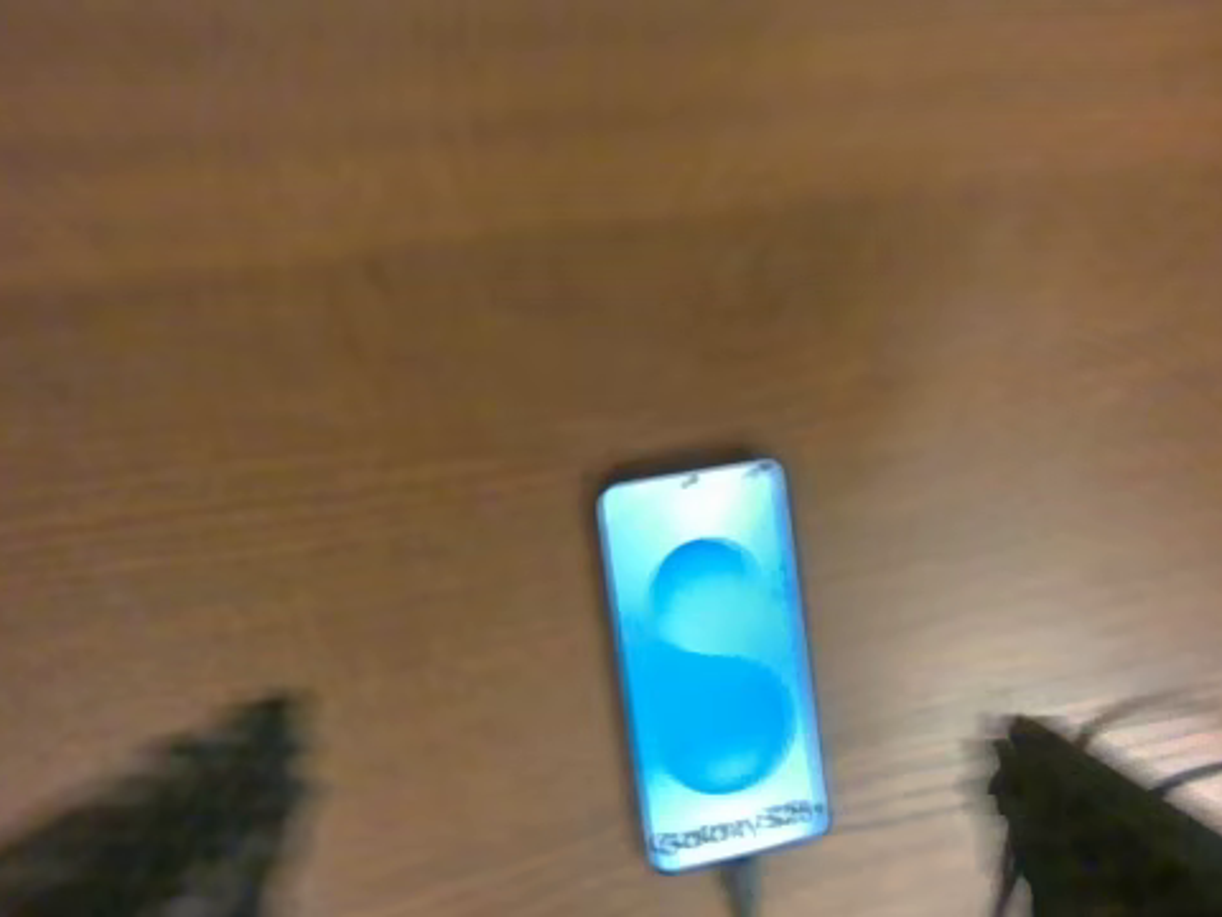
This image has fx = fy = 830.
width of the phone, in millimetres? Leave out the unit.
75
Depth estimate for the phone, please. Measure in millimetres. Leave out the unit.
320
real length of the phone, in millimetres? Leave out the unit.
156
